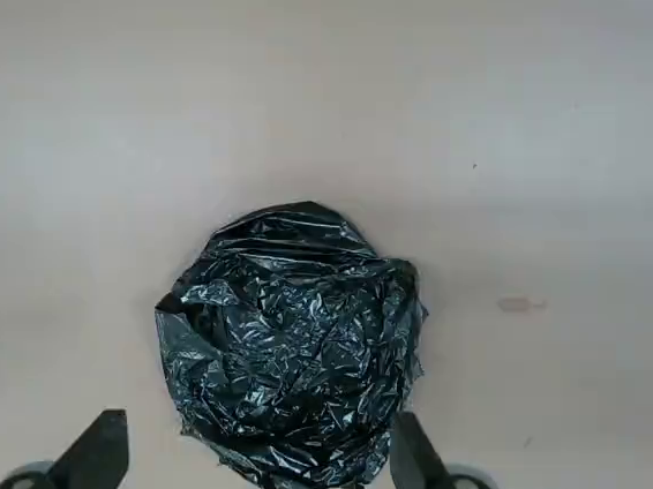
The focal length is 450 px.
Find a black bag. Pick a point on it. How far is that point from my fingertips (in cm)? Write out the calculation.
Where the fingertips would meet: pixel (262, 419), depth ≈ 15.6 cm
Black bag: pixel (290, 325), depth ≈ 57.4 cm
Ahead = object depth − fingertip depth = 57.4 − 15.6 = 41.8 cm
Right of the fingertips ≈ 1.4 cm
Down from the fingertips ≈ 1.6 cm
Straight-line distance = √(ahead² + right² + down²) = √(41.8² + 1.4² + 1.6²) = 41.9 cm
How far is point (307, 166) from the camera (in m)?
0.55
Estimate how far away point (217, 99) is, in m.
0.54
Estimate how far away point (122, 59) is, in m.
0.53
